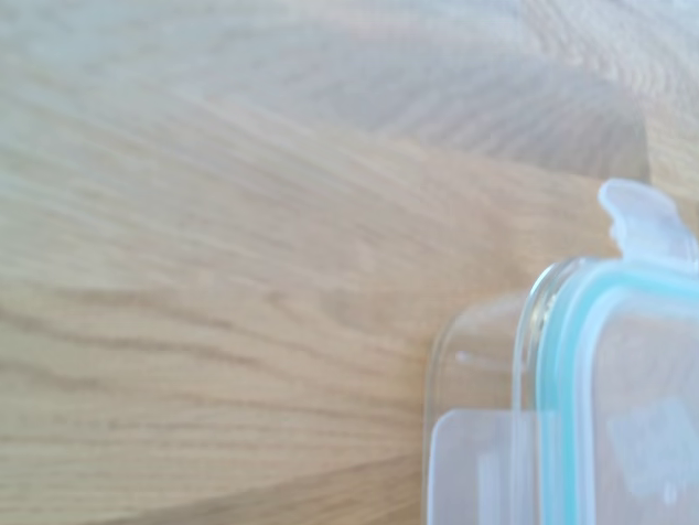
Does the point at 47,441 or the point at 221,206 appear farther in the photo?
the point at 221,206

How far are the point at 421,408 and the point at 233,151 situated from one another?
0.100 metres

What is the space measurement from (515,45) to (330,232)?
5.29 inches

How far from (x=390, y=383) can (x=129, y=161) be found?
10.1 centimetres

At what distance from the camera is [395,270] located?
0.213 m

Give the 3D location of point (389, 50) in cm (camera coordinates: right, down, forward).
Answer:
(1.4, -7.2, 22.6)

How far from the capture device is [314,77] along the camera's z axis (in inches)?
7.96

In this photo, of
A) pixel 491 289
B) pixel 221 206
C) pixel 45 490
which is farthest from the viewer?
pixel 491 289

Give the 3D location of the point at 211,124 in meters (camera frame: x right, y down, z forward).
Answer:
(-0.037, -0.037, 0.176)

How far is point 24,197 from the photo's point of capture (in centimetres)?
14.5

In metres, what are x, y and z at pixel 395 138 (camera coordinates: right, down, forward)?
(0.015, -0.042, 0.222)

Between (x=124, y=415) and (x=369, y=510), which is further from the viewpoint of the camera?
(x=369, y=510)

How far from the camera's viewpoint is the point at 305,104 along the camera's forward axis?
198 mm

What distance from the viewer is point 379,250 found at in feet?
0.689

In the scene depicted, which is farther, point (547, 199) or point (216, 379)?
point (547, 199)

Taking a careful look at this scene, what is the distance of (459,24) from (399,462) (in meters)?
0.162

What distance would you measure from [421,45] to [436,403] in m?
0.125

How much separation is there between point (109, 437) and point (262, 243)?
0.063m

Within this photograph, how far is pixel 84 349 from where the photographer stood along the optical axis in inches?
5.83

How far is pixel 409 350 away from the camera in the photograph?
213 mm

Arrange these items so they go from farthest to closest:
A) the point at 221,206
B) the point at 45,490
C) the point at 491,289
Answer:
the point at 491,289, the point at 221,206, the point at 45,490

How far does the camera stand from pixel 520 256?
259mm

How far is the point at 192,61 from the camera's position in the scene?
17.5cm
